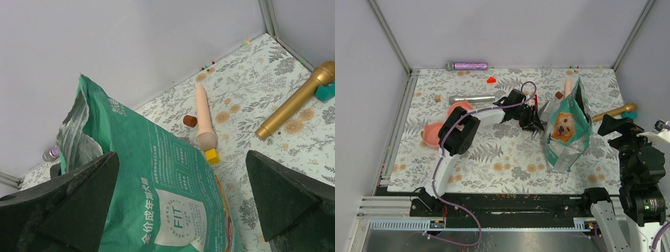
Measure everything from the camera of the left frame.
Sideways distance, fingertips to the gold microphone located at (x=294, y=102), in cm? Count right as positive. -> 24.9
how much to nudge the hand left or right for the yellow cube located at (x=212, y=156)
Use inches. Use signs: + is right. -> 2.8
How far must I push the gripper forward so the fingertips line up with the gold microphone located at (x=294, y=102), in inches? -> 11.3
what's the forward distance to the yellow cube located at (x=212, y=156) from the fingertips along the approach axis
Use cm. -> 21.1
